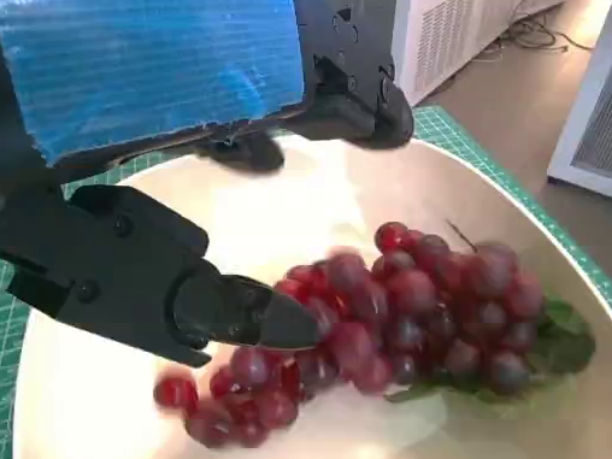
Question: I'd like to know the distance between the grapes seen at column 402, row 322 and the spot at column 158, row 16. (Unit: centimeters) Roughly is fine. Format: JSON
Answer: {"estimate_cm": 17}

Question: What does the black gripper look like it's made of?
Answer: Black plastic, by the look of it

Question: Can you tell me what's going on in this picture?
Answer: A black robotic gripper with a blue patch on it is reaching over a pale round container holding bunches of dark red grapes and some green leaves, set on a green gridded mat.

Question: Report the depth value at the grapes seen at column 402, row 322. (Unit: centimeters) Roughly is fine. Format: JSON
Answer: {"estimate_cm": 20}

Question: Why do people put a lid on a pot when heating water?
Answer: A lid traps heat, so the water boils faster.

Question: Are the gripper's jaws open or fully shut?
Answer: The gripper's jaws look open.

